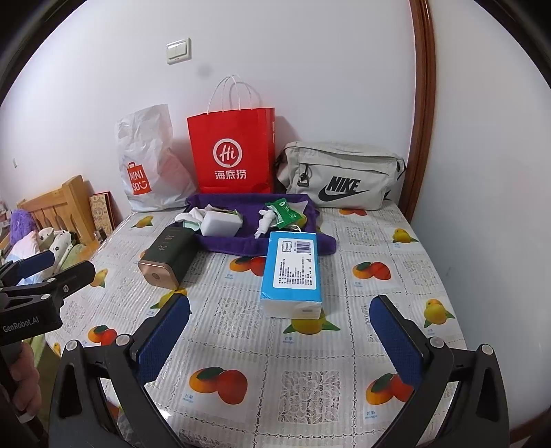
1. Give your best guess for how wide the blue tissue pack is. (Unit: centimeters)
9
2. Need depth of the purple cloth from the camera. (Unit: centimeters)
42
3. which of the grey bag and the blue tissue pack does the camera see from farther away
grey bag
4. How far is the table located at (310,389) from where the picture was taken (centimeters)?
22
